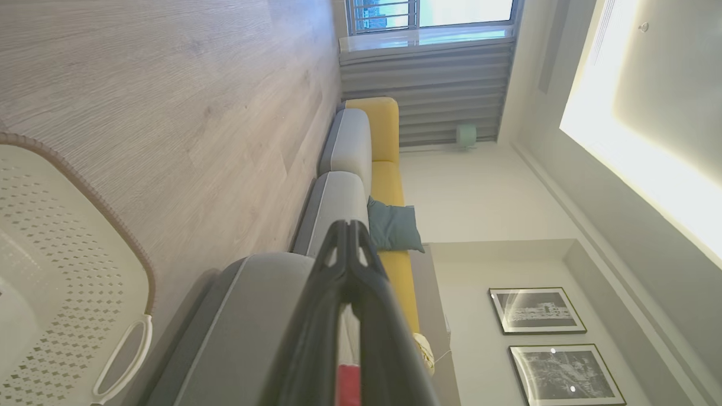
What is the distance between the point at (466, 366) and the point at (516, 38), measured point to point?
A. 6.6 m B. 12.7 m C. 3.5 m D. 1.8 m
C.
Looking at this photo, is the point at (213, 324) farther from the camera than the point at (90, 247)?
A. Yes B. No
A.
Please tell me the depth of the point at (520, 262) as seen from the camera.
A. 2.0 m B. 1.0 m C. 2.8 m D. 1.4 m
C.
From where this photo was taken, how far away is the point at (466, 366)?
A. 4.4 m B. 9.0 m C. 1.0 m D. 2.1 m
D.
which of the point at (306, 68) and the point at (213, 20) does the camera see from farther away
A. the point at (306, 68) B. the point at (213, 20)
A.
